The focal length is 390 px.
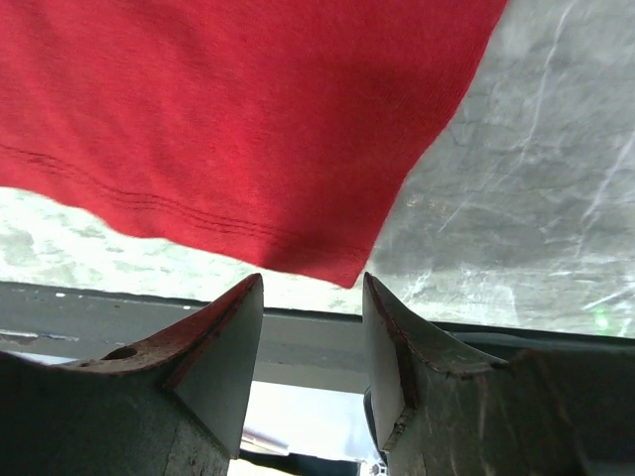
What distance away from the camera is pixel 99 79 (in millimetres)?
98

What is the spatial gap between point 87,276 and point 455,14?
7.94 inches

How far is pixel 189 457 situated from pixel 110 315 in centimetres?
18.9

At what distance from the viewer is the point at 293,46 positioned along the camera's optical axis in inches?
3.31

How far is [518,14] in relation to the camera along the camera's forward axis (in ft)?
0.239

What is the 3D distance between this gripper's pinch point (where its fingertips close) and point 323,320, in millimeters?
54

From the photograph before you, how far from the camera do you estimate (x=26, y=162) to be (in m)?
0.127

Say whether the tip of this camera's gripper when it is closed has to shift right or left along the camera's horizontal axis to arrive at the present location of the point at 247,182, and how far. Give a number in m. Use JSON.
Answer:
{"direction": "left", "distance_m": 0.019}

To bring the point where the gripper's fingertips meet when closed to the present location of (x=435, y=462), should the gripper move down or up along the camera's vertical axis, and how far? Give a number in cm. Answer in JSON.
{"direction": "down", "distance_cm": 1.8}

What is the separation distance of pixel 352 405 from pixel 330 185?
0.249 meters

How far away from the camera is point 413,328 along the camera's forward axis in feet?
0.303

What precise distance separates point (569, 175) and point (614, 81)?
1.05 inches

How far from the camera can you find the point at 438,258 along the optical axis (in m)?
0.140

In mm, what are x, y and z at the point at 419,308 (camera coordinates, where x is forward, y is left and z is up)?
(173, -42, -32)

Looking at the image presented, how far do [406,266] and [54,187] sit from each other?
0.130 metres

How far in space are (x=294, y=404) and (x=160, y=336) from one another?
0.281 m

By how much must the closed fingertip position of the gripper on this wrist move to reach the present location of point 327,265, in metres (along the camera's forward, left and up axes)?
(0.003, -0.006, 0.007)

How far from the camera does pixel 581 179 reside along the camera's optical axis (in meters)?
0.102

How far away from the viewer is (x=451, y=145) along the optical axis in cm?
9.9

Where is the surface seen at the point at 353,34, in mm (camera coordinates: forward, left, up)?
(80, -6, 42)

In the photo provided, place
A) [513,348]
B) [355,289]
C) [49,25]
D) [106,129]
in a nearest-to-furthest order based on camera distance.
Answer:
1. [49,25]
2. [106,129]
3. [355,289]
4. [513,348]

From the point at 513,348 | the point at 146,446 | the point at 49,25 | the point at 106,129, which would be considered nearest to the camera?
the point at 146,446

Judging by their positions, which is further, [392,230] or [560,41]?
[392,230]

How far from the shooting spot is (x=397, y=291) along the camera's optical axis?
0.532 ft

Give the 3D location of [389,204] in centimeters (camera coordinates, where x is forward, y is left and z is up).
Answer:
(11.9, -1.9, 1.0)

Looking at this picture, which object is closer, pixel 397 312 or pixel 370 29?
pixel 370 29

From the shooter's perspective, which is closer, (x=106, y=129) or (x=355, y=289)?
(x=106, y=129)
